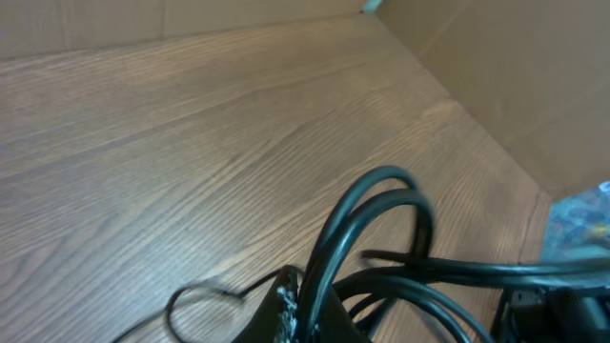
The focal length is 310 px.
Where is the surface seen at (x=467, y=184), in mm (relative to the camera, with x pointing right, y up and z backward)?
(386, -30, -738)

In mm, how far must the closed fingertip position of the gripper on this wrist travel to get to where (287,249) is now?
351

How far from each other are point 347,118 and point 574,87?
61.4cm

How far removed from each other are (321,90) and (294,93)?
0.077 m

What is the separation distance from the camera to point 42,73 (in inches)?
16.04

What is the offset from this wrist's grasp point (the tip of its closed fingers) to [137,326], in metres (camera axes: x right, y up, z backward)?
(-0.172, -0.125, -0.220)

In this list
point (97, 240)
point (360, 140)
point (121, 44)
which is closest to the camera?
point (97, 240)

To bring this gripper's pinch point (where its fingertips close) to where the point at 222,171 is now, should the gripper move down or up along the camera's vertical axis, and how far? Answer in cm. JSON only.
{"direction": "up", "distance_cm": 3.3}

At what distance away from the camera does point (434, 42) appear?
952mm

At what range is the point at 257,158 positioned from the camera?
496 mm

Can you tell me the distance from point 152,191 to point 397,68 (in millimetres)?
758

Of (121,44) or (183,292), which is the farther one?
(121,44)

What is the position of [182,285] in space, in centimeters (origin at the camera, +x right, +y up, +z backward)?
(-14.1, -13.0, -35.3)

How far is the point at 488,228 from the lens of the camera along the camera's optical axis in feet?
2.247

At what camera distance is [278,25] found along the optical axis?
72.9 cm

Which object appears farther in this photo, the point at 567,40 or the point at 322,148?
the point at 567,40

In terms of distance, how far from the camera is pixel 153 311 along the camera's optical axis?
32.8 cm

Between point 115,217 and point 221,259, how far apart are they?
13.2 cm

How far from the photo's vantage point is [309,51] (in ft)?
2.380

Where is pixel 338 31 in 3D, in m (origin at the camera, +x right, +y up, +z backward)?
(0.090, 0.384, -0.847)

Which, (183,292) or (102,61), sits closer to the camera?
(183,292)

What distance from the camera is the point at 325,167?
1.819 ft

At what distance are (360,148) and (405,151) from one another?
0.127m

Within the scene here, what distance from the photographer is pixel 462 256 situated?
596 millimetres

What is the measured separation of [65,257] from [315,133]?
1.357 feet

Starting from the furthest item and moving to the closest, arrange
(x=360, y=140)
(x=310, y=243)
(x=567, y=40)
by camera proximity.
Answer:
(x=567, y=40) → (x=360, y=140) → (x=310, y=243)

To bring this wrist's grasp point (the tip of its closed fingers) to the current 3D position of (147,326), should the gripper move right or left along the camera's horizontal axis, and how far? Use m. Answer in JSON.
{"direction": "left", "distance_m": 0.164}
